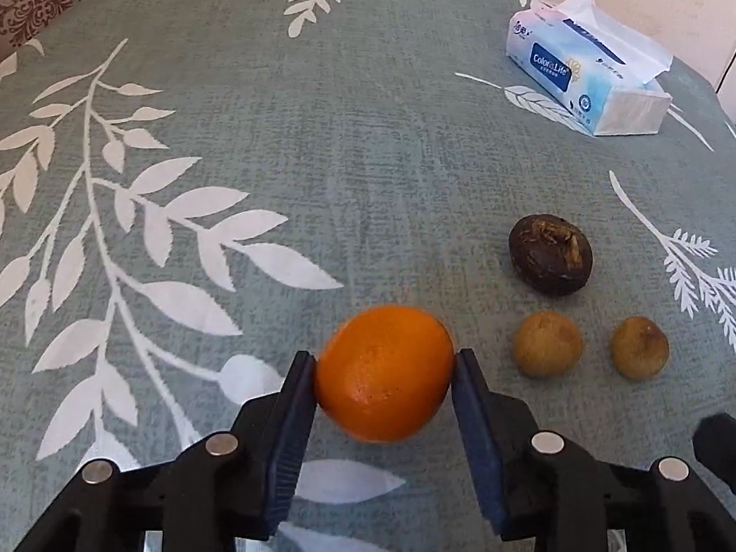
Question: Compare the dark brown wrinkled fruit at (549, 252) and the tissue box at (576, 69). Which is longer in real life?
(A) the tissue box
(B) the dark brown wrinkled fruit
Answer: A

Question: When the dark brown wrinkled fruit at (549, 252) is moved to the orange at (382, 372), is the motion up or down in the image?
(A) down
(B) up
Answer: A

Question: Is the orange at (382, 372) broader than 81 mm?
(A) Yes
(B) No
Answer: B

Question: The small tan fruit at (546, 341) stays put; if you carried the orange at (382, 372) there, would you move it right or left across the image?
(A) right
(B) left
Answer: A

Question: Is the tissue box at (576, 69) down or up from the orange at (382, 372) as it appears in the image?
(A) down
(B) up
Answer: B

Question: Which direction, right or left, gets the orange at (382, 372) over to the tissue box at (576, 69)?
(A) left
(B) right
Answer: B

Question: To put the dark brown wrinkled fruit at (549, 252) where the orange at (382, 372) is, should it go right or left in the photo?
(A) right
(B) left
Answer: B

